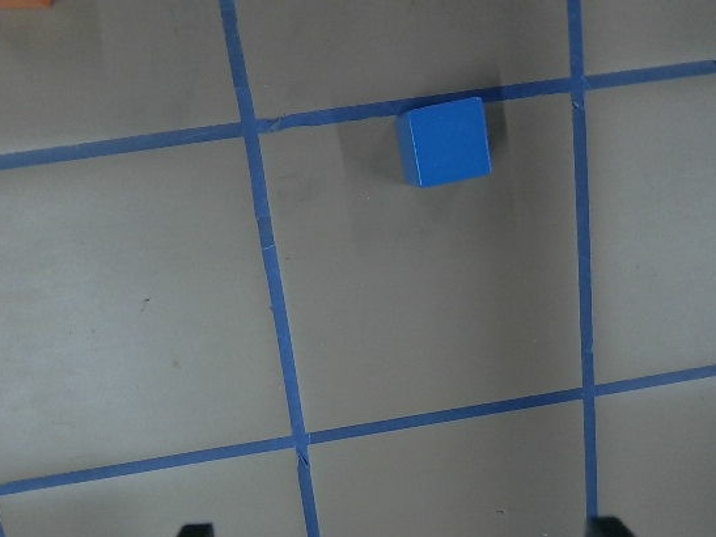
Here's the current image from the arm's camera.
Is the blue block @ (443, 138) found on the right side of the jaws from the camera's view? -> Yes.
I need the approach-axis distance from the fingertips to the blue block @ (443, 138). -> The blue block @ (443, 138) is 9.9 in ahead.
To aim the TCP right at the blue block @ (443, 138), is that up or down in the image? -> Direction: up.
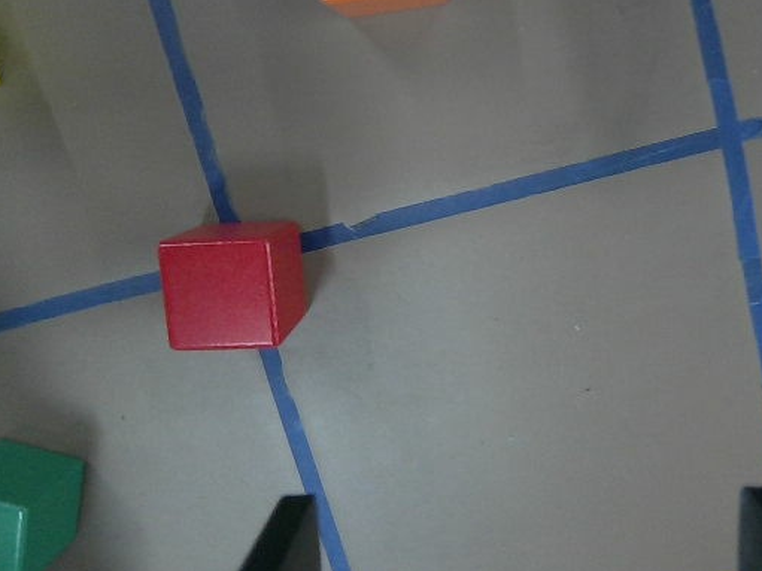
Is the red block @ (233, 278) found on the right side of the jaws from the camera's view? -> No.
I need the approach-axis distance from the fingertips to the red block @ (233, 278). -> The red block @ (233, 278) is 5.4 in ahead.
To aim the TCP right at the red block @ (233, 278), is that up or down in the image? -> Direction: up.
